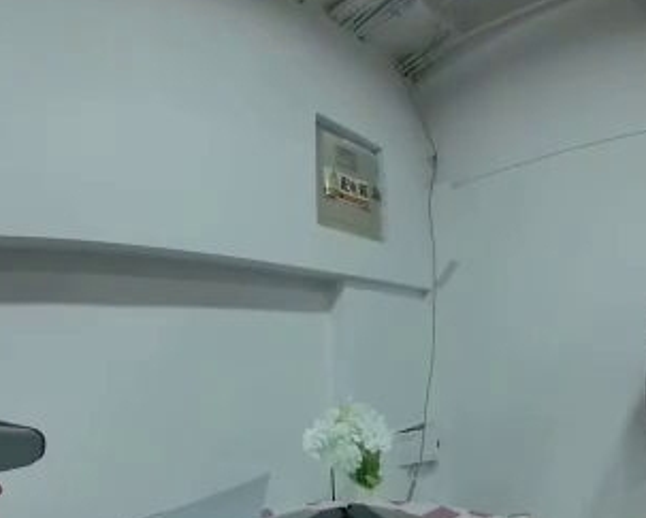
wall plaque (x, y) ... (348, 177)
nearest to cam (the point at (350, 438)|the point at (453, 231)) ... the point at (350, 438)
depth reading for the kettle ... not in frame
